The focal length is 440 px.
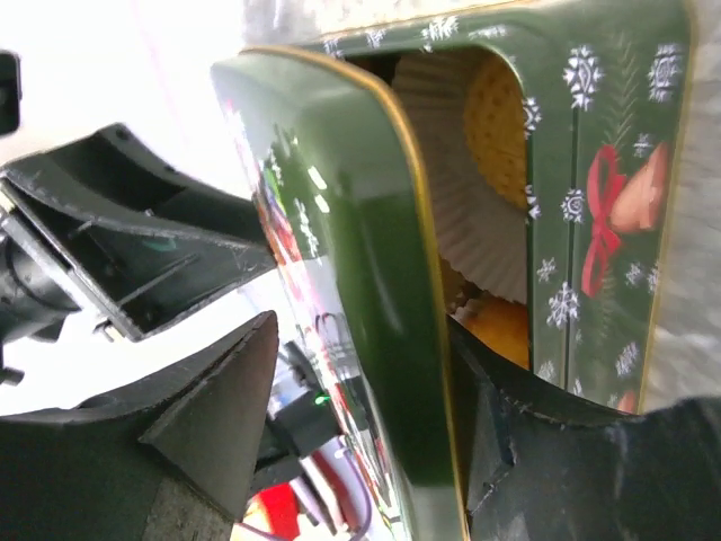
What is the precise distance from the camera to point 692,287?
0.12 meters

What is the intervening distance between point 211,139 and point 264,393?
0.39 meters

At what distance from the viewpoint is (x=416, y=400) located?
10.4 centimetres

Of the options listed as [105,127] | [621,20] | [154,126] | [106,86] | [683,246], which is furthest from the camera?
[154,126]

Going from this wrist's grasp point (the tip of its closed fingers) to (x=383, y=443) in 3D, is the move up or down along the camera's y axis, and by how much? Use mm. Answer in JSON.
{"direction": "down", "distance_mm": 27}

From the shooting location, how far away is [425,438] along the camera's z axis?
108mm

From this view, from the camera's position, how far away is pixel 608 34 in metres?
0.09

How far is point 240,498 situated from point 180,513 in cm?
3.4

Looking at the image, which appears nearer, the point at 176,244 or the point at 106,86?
the point at 176,244

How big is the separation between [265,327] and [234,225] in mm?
134

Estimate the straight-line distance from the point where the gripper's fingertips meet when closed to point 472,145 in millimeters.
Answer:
76

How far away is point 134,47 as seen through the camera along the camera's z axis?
1.571 ft

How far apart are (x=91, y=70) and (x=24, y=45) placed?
5.7 cm

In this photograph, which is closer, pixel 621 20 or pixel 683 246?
pixel 621 20

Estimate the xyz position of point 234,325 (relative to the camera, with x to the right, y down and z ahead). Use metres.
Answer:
(-0.228, 0.097, 0.753)

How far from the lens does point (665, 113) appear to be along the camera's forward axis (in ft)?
0.32

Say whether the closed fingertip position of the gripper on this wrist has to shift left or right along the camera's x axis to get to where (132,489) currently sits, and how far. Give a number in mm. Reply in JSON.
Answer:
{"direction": "left", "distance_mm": 28}

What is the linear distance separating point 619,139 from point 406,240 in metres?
0.05

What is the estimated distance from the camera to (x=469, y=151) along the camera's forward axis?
16.1 centimetres

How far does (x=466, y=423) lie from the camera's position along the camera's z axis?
3.73 inches

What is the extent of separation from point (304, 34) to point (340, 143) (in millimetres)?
161

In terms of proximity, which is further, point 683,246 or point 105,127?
point 105,127

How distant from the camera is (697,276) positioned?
115mm

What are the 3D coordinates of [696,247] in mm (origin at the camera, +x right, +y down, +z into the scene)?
(84, -5, 112)

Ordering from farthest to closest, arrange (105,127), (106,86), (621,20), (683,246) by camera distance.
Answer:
(106,86), (105,127), (683,246), (621,20)

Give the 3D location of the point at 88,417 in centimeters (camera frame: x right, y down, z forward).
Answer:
(-3.9, 2.1, 6.0)

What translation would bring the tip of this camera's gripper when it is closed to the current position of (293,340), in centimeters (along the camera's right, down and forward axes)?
(-9.5, 7.8, 43.8)
